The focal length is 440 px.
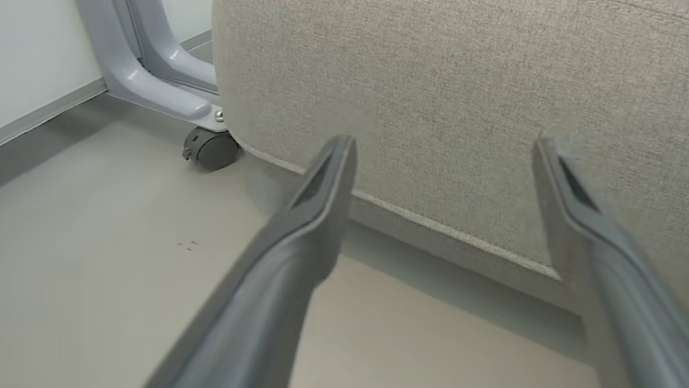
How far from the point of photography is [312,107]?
1.216ft

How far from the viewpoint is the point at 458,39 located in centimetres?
27.2

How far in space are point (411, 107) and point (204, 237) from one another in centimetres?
30.9

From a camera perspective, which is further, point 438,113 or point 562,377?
point 562,377

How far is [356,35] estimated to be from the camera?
310 millimetres

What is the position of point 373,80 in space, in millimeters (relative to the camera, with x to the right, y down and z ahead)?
(21, -83, 320)

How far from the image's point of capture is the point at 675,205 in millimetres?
246

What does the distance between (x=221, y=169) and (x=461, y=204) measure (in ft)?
1.183

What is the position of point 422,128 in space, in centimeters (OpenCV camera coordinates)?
(5.7, -4.7, 32.0)

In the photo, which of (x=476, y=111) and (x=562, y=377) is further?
(x=562, y=377)

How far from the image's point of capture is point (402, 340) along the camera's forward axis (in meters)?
0.431

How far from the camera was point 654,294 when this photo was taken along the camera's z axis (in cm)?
6.3

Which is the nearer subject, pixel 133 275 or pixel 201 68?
pixel 133 275

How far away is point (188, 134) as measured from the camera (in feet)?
1.955

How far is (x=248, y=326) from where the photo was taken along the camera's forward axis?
2.76 inches

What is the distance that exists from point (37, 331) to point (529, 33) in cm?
48.7

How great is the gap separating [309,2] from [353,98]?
78mm

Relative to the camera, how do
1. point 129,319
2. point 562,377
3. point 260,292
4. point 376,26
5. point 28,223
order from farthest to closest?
1. point 28,223
2. point 129,319
3. point 562,377
4. point 376,26
5. point 260,292

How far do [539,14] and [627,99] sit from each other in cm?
7.5

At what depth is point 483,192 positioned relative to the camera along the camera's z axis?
1.064ft

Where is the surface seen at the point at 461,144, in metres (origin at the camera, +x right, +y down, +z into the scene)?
(0.084, -0.035, 0.309)

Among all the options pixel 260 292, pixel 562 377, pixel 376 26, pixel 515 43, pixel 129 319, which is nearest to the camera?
pixel 260 292

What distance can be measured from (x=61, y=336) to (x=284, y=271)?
18.02 inches
